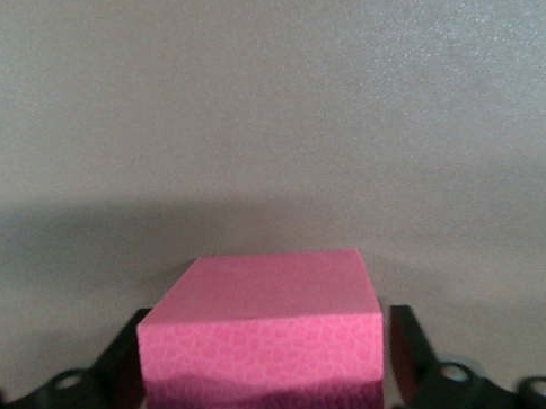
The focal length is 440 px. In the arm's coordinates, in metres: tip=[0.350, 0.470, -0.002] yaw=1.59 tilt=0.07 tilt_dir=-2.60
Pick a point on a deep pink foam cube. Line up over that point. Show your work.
Deep pink foam cube: at (263, 340)
Going straight down, the gripper lands at: (276, 316)
Offset right in the image: about 0.002 m
Offset up in the image: about 0.019 m (measured in the arm's xy plane; from this camera angle, the point appears below the landing spot)
Image right, in the arm's axes = (cos(yaw), sin(yaw)) = (cos(1.59), sin(1.59)) = (-0.019, 1.000)
Image up, in the arm's axes = (-sin(yaw), cos(yaw)) = (-1.000, -0.019)
Move = offset right * image right + offset up * image up = 0.002 * (-0.019, 1.000) + 0.019 * (-1.000, -0.019) = (-0.019, 0.002) m
Target = tip + move = (0.350, 0.470) + (-0.019, 0.002) = (0.331, 0.472) m
Length of the move = sqrt((-0.019)^2 + 0.002^2) = 0.019 m
Already lined up (within 0.02 m)? 0.019 < 0.02, so yes
